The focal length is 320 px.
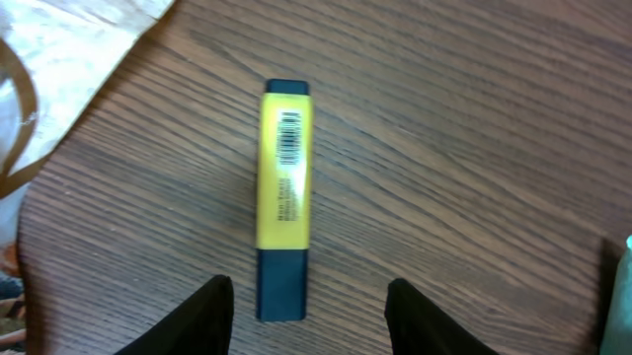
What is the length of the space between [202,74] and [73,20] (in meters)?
0.055

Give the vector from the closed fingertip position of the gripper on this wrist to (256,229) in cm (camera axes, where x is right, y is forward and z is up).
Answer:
(-2.9, 7.0, 0.8)

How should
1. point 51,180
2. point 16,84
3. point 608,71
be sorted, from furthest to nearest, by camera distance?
point 608,71
point 51,180
point 16,84

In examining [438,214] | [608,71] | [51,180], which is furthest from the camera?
[608,71]

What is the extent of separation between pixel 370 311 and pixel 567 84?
0.187m

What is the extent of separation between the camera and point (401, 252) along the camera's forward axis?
0.581 feet

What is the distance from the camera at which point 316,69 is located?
0.571 ft

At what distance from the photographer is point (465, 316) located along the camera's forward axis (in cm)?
18.2

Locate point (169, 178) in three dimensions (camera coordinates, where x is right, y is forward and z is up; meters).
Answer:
(-0.072, 0.159, -0.001)

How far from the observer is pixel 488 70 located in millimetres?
192

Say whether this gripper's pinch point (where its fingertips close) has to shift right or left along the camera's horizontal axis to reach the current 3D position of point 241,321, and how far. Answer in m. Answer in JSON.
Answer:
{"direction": "left", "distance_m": 0.036}

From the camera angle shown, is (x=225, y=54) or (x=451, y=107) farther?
(x=451, y=107)

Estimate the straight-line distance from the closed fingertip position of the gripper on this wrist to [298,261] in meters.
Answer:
0.058

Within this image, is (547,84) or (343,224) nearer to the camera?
(343,224)

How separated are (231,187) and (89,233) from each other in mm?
70

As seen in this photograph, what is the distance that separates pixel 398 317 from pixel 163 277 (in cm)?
12.1

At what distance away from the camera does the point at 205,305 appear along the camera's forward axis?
0.240 ft

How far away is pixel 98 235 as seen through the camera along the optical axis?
152 millimetres

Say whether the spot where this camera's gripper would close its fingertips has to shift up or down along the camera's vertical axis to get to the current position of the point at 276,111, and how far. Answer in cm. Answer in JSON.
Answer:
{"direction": "up", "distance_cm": 6.5}

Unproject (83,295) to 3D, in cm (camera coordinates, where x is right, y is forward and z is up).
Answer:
(-10.9, 15.0, -5.7)

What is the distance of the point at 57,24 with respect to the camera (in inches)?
4.89

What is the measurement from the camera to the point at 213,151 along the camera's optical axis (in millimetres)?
163

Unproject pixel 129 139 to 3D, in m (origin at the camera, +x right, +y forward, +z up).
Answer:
(-0.090, 0.157, 0.018)

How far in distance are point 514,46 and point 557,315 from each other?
6.53 inches

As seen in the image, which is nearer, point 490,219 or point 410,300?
point 410,300

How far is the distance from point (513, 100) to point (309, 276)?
0.527 feet

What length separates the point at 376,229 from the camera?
175 millimetres
